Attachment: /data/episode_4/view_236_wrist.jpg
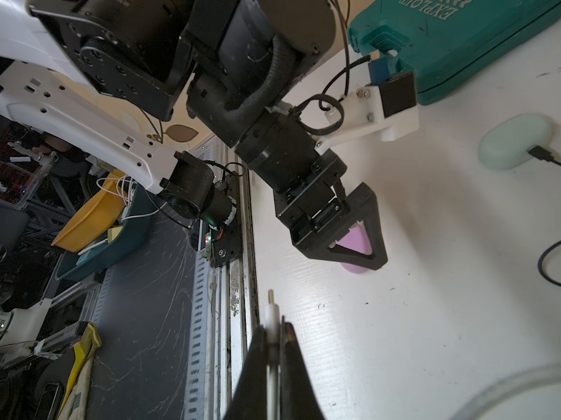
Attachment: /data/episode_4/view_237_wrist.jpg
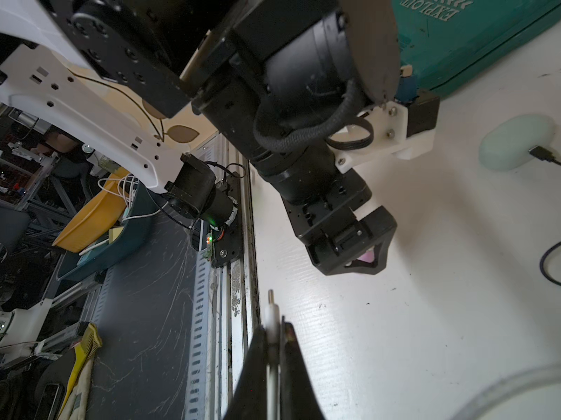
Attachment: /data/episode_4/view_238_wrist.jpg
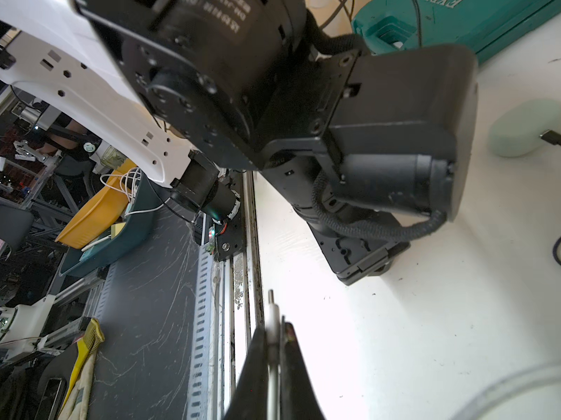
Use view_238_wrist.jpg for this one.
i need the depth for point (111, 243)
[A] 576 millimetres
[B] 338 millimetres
[A] 576 millimetres
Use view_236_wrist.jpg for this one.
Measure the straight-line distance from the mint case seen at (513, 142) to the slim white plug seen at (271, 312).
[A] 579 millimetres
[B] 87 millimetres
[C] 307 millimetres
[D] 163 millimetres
[C] 307 millimetres
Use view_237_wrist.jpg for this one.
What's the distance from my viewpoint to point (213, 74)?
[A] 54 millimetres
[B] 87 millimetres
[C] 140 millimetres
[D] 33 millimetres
[C] 140 millimetres
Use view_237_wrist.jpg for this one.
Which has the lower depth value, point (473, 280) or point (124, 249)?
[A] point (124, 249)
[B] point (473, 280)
[B] point (473, 280)
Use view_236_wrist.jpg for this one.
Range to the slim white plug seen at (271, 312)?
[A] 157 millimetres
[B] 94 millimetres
[B] 94 millimetres
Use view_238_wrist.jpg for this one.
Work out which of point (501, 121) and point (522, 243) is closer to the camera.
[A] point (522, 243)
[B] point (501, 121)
[A] point (522, 243)
